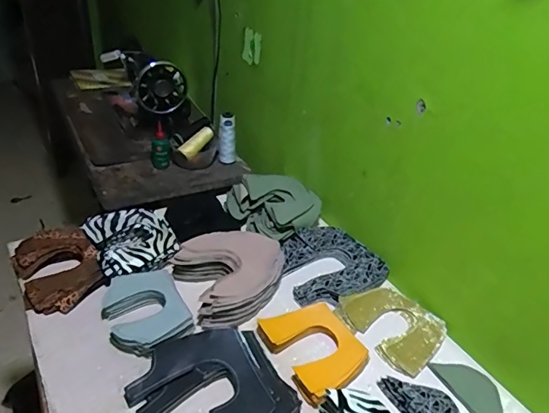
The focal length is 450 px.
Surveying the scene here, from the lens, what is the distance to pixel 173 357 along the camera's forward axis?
0.647 meters

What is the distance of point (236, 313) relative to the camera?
73.2 centimetres

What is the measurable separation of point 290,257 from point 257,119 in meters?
0.433

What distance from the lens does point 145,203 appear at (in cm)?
102.5

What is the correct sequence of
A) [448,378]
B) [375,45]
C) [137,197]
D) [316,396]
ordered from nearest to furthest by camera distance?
[316,396] → [448,378] → [375,45] → [137,197]

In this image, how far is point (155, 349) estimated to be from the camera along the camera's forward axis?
0.665 m

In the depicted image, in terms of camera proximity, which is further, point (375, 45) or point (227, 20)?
point (227, 20)

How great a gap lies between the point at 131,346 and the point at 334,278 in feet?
1.182

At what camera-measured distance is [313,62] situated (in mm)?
918

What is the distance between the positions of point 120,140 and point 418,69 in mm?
769

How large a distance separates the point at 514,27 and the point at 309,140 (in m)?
0.499

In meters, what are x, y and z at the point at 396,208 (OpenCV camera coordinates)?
(0.218, 0.003, 0.803)

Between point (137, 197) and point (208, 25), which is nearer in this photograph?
point (137, 197)

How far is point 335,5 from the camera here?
0.831m

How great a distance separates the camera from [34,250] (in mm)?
802

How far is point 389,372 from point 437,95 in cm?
42.2

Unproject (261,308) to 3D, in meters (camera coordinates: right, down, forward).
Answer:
(-0.021, 0.175, 0.768)

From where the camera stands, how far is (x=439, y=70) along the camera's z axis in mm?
660

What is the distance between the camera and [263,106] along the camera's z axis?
111.2 cm

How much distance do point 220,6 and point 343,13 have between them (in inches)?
17.61

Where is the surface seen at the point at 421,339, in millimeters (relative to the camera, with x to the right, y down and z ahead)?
(239, 216, 727)

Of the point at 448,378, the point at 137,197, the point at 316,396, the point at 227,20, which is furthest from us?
the point at 227,20
